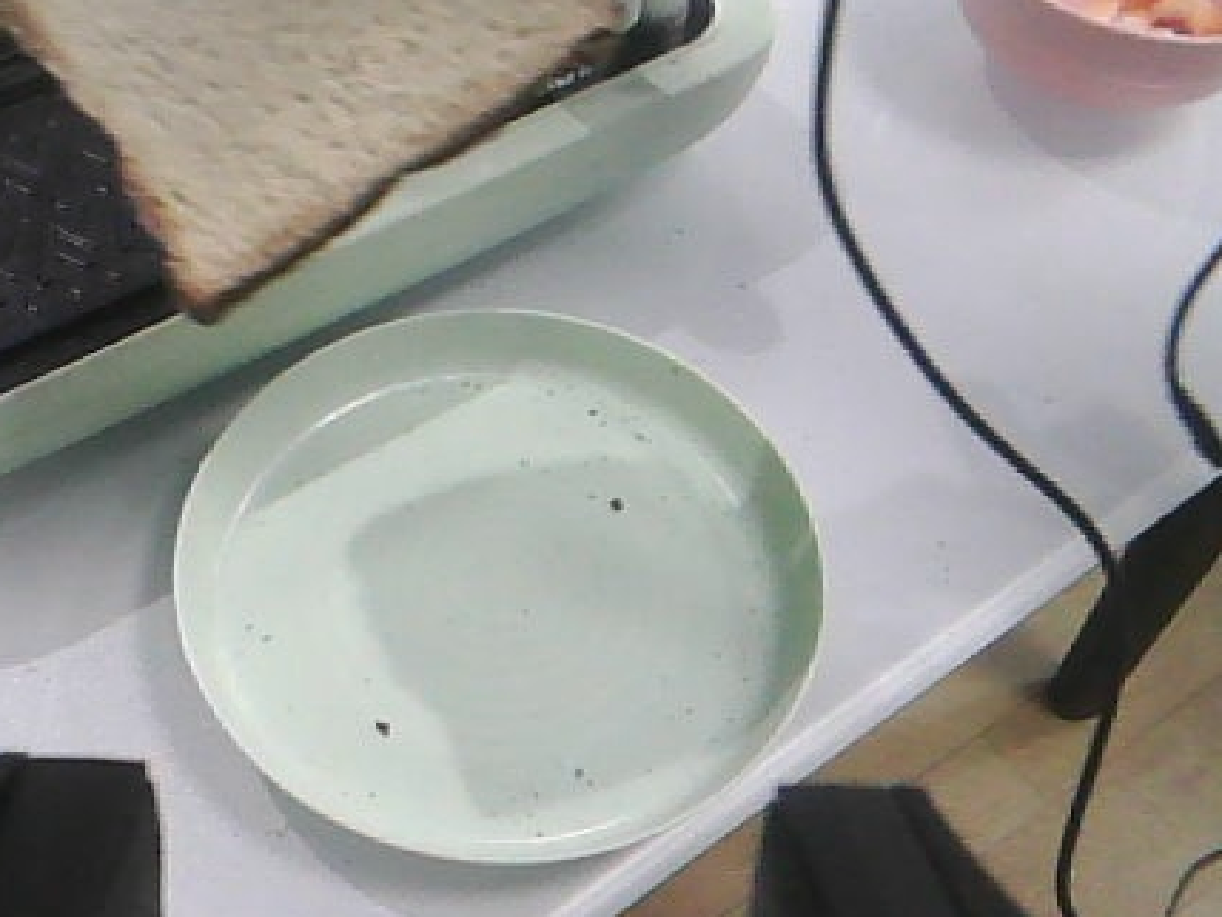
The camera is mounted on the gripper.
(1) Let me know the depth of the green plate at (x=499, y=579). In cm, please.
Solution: Looking through the camera, the green plate at (x=499, y=579) is about 41.0 cm away.
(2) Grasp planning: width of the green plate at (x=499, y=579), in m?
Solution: To fit around the green plate at (x=499, y=579), the fingers should spread 0.183 m.
